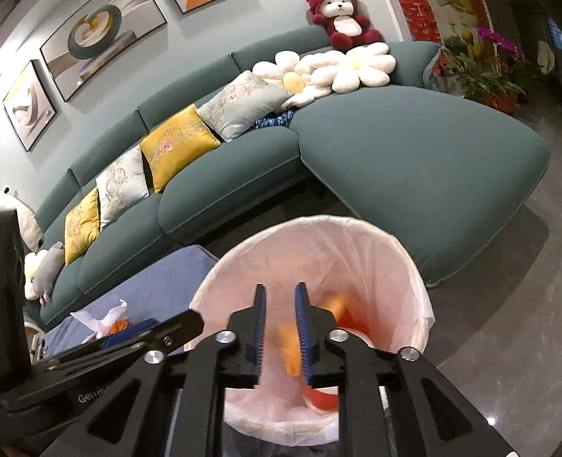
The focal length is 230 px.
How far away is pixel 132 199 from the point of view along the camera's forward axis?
3.566 ft

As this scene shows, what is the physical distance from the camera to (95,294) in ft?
3.093

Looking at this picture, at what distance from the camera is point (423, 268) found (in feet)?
1.198

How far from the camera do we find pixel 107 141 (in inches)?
46.84

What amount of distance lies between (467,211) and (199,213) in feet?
2.990

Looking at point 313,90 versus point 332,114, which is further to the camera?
point 313,90

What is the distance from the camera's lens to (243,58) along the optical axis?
3.947 feet

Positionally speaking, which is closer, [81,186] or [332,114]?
[332,114]

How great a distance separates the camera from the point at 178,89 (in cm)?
119.8

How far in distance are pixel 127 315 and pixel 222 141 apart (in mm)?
956

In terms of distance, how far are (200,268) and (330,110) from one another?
0.823 meters

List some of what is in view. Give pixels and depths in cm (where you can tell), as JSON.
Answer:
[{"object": "white-lined trash bin", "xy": [420, 282], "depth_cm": 17.4}, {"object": "red paper cup", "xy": [321, 397]}]

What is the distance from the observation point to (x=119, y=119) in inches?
48.23

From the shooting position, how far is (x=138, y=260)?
0.946 meters

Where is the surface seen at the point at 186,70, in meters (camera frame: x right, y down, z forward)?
(-0.635, -1.074, 1.220)

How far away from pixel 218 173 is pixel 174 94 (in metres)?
0.807

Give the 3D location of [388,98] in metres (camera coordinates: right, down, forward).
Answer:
(0.446, -0.546, 0.792)

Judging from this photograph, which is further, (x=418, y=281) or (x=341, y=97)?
(x=341, y=97)
